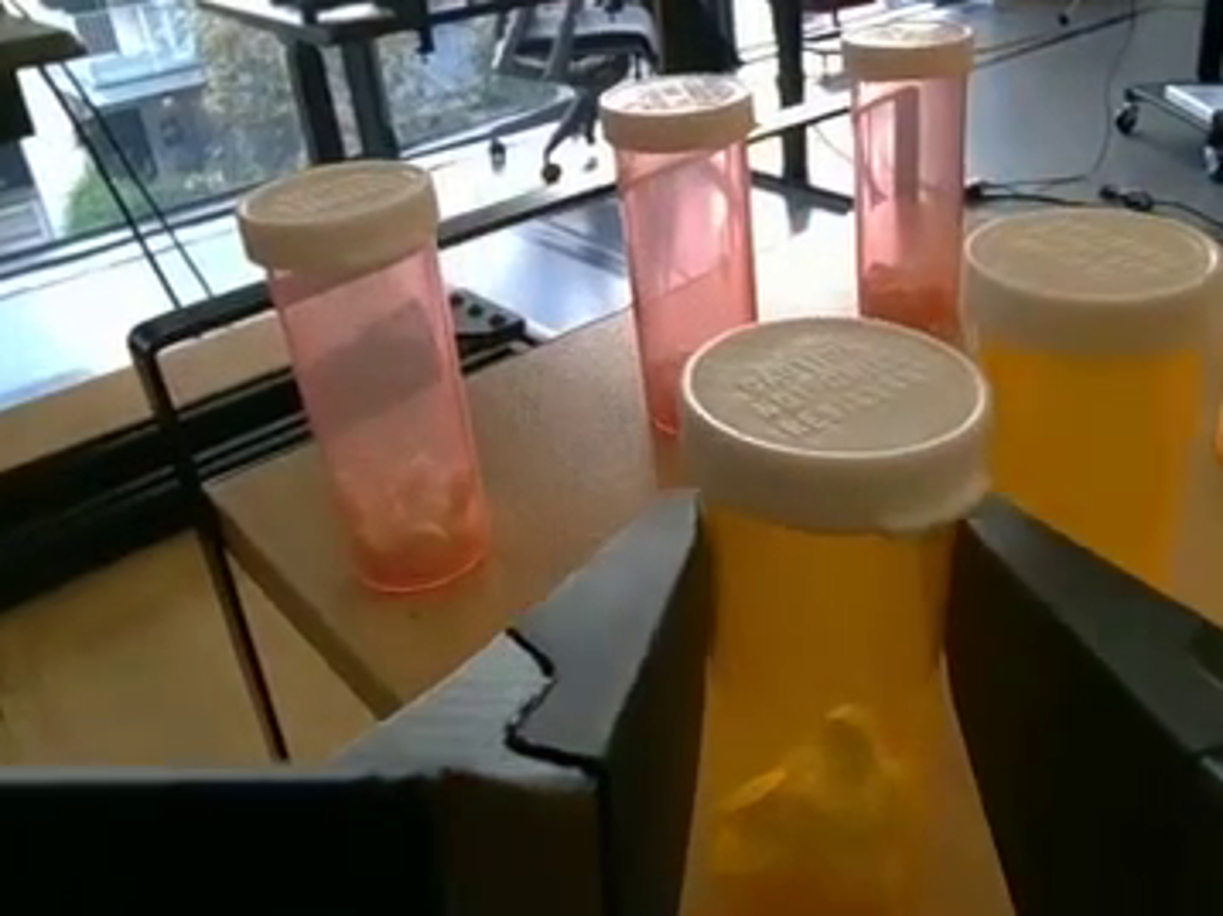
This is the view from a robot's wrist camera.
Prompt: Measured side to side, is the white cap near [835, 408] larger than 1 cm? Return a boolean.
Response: True

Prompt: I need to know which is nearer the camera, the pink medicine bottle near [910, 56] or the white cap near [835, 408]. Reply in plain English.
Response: Of the white cap near [835, 408] and the pink medicine bottle near [910, 56], the one nearer the lens is the white cap.

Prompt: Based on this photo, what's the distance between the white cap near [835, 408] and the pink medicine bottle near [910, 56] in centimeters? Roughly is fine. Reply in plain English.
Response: A straight line from the white cap near [835, 408] to the pink medicine bottle near [910, 56] would be 13 cm long.

